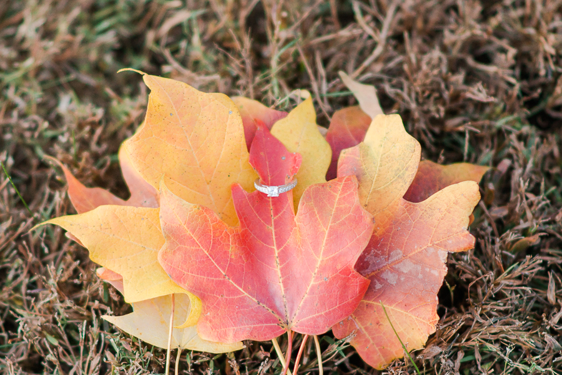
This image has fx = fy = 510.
the red maple leaf seen at column 269, row 253_width: 95 millimeters
the diamond engagement ring seen at column 274, row 188 measured length: 19 millimeters
the pile of maple leaf seen at column 284, row 239–the leaf stem seen at column 170, row 336 distance: 73 millimeters
max dimension of the pile of maple leaf seen at column 284, row 239: 204 millimeters
the orange maple leaf seen at column 400, row 242 depth: 246 millimeters
